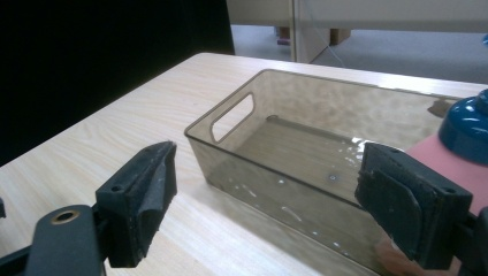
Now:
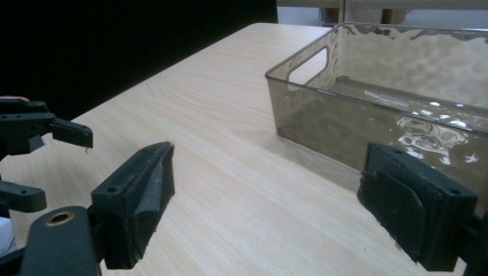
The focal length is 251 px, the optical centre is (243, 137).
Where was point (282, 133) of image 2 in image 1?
[210, 182]
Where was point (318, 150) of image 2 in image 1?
[241, 198]
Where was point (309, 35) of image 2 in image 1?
[248, 67]
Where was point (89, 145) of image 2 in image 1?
[0, 213]
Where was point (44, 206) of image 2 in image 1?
out of view
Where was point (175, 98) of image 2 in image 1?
[112, 141]
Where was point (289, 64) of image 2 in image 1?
[211, 117]
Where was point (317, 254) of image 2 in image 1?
out of view
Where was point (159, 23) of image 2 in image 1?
[107, 48]
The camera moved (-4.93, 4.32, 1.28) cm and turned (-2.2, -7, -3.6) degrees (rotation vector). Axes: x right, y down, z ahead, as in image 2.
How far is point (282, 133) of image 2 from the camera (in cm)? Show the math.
In image 1: (210, 182)
Lens distortion: small
Corrected for the turn = (210, 182) rotated by (2.2, 7, 3.6) degrees = (239, 171)
Disparity in x = 239 - 282 = -43 px
Pixels from centre = 239 - 243 = -4 px
Depth = (focal length × move right - pixels from centre × move ahead) / disparity = (251 × (-4.93) - (-4) × 1.28) / (-43) = (-1237.43 - (-5.12)) / (-43) = -1232.31 / (-43) = 28.7 cm
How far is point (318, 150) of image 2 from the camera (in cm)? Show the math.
In image 1: (241, 198)
Lens distortion: small
Corrected for the turn = (241, 198) rotated by (2.2, 7, 3.6) degrees = (268, 189)
Disparity in x = 268 - 318 = -50 px
Pixels from centre = 268 - 243 = 25 px
Depth = (focal length × move right - pixels from centre × move ahead) / disparity = (251 × (-4.93) - 25 × 1.28) / (-50) = (-1237.43 - 32) / (-50) = -1269.43 / (-50) = 25.4 cm
